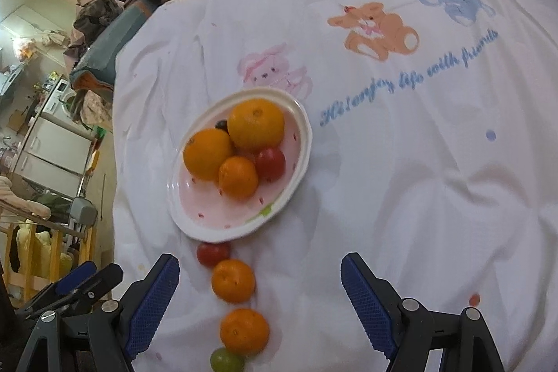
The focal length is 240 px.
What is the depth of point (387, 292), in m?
0.079
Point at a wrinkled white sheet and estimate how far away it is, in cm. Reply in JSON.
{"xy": [425, 186], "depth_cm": 16.9}
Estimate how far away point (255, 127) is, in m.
0.238
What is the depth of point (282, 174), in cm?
24.7
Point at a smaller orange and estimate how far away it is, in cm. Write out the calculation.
Pixel: (237, 177)
Opposite edges: (238, 155), (238, 201)
Size in the image = 201 - 155 = 46 px
Real size ≈ 4.7 cm
Depth = focal length × real size / size in the image = 240 × 4.7 / 46 = 24.5 cm
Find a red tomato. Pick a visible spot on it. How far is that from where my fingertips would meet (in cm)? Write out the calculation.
Where the fingertips would meet: pixel (262, 259), depth ≈ 12.9 cm
Red tomato: pixel (270, 163), depth ≈ 23.9 cm
Forward = object depth - fingertip depth = 23.9 - 12.9 = 11.0 cm
Right of the fingertips ≈ 0.9 cm
Down from the fingertips ≈ -6.5 cm
Distance = √(forward² + right² + down²) = √(11.0² + 0.9² + (-6.5)²) = 12.8 cm
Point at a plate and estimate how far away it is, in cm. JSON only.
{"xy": [206, 220], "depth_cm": 27.1}
